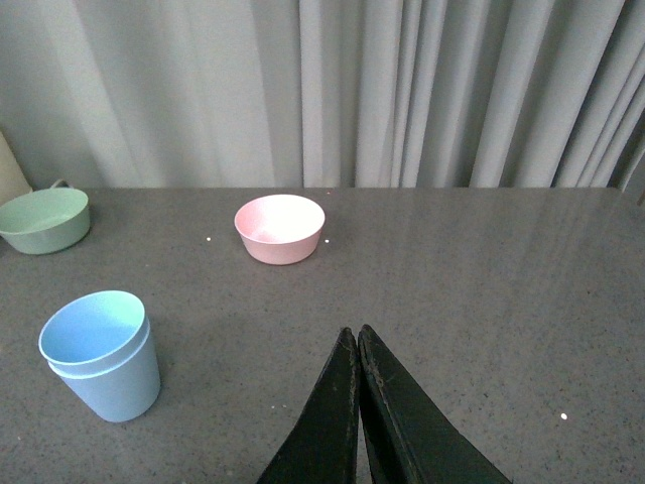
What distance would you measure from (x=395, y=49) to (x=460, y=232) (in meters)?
0.274

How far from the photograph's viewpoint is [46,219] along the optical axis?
60.0cm

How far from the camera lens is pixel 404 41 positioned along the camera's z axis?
544 mm

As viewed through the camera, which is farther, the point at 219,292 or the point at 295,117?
the point at 295,117

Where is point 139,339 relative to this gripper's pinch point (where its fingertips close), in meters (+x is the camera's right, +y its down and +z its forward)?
(-0.151, 0.050, 0.212)

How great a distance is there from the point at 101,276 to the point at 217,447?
0.294 metres

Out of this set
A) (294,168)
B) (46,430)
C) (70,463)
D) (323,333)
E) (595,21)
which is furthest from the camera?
(294,168)

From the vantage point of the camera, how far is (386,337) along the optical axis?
0.426 metres

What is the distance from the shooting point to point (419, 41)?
1.803 feet

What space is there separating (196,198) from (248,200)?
0.294ft

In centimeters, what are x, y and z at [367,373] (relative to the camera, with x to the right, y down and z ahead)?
(0.9, 2.6, 8.1)

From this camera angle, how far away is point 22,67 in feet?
1.925

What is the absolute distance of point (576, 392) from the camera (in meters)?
0.371

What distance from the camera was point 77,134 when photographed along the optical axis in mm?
652

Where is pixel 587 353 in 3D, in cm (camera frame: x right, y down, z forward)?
(27.2, 11.0, 40.9)

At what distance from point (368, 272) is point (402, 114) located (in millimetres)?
262

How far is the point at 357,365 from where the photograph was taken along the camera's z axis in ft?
0.270

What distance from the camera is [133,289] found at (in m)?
0.486

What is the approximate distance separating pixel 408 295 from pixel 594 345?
0.650 feet

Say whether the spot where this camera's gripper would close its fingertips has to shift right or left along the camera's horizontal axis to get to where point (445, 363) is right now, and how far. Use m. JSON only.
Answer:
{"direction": "right", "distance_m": 0.115}

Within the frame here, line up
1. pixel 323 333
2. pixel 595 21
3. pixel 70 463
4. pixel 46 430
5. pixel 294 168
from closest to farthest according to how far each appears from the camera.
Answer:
pixel 70 463, pixel 46 430, pixel 323 333, pixel 595 21, pixel 294 168

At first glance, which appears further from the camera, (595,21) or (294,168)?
(294,168)

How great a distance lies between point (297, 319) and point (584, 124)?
0.551 metres

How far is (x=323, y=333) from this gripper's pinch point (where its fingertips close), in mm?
337

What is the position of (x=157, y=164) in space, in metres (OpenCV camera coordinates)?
(-0.282, -0.140, 0.684)

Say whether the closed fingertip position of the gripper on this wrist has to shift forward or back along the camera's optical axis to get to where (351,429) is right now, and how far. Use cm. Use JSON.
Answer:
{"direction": "back", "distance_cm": 3.5}

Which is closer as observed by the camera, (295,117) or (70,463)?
(70,463)
